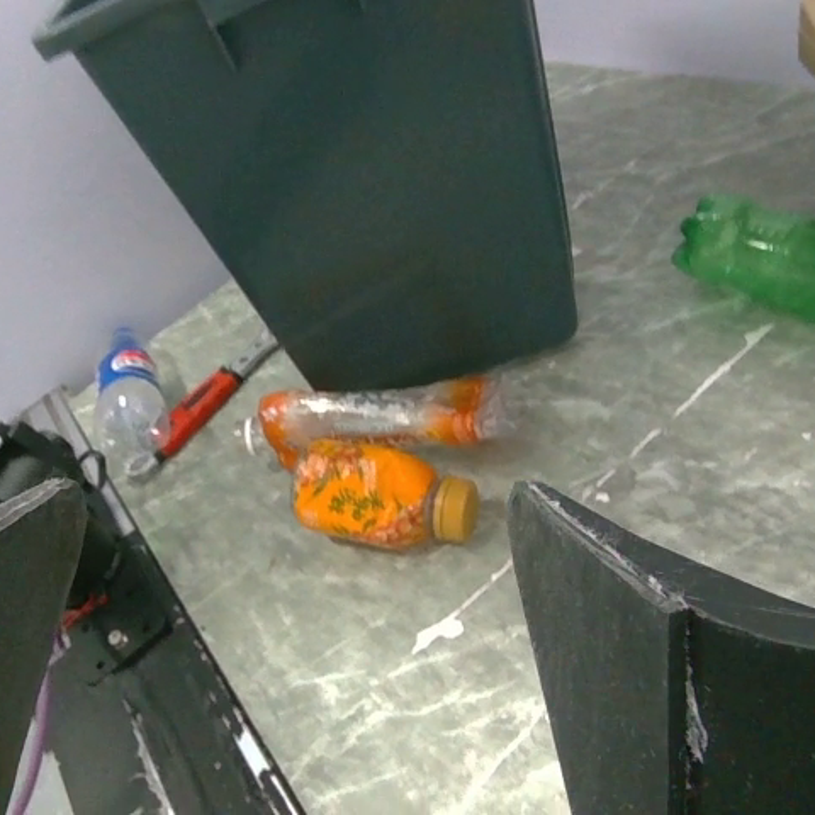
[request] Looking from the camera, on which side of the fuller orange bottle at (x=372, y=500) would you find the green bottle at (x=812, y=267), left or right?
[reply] right
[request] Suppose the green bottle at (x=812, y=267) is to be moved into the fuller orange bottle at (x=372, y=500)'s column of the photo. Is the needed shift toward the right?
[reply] no
